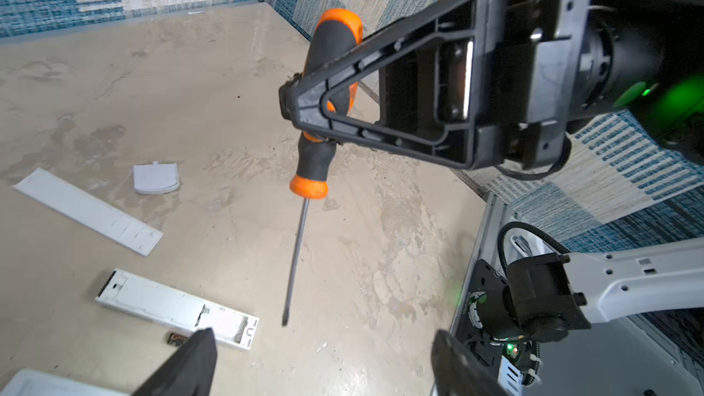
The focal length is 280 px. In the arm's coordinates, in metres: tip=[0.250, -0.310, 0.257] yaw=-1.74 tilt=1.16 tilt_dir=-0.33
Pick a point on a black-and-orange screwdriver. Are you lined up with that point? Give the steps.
Black-and-orange screwdriver: pixel (315, 162)
Spot straight below the gripper: (232, 393)
Offset right in the image ≈ -0.004 m
Offset up in the image ≈ 0.072 m
Image right, in the arm's axes = (cos(yaw), sin(yaw)) = (cos(-1.74), sin(-1.74)) = (-0.168, -0.986)
Image up, in the arm's axes = (-sin(yaw), cos(yaw)) = (0.986, -0.168)
Move = offset right × image right + offset up × image up = -0.004 × (-0.168, -0.986) + 0.072 × (0.986, -0.168) = (0.072, -0.008) m
Goal = tip + move = (0.250, -0.310) + (0.072, -0.008) = (0.322, -0.318) m
Distance to move = √(0.072² + (-0.008)²) = 0.072 m
Lined up (within 0.02 m)? 0.072 ≥ 0.02, so no
